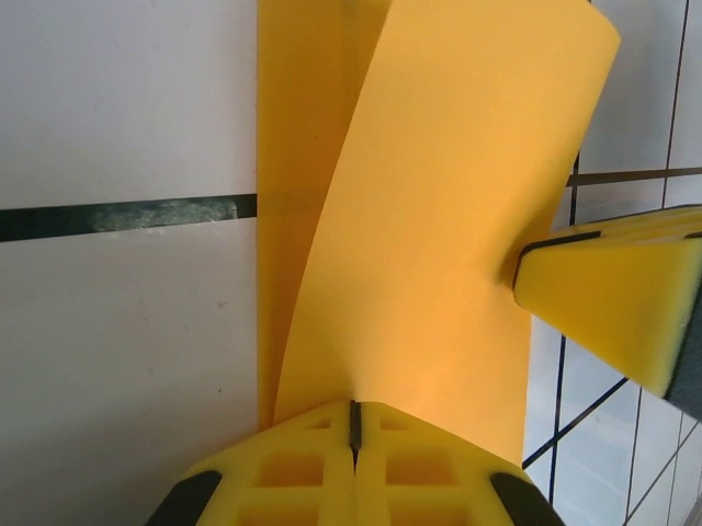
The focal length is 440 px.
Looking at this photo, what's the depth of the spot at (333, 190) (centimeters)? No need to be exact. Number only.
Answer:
8
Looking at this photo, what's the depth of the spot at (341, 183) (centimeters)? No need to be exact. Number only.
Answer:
8
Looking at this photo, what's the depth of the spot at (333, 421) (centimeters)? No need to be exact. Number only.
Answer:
8
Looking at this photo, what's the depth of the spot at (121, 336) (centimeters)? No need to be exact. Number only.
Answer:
6
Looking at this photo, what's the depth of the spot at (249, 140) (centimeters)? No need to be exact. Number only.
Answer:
7
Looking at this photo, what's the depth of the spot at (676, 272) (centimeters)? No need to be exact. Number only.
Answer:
9
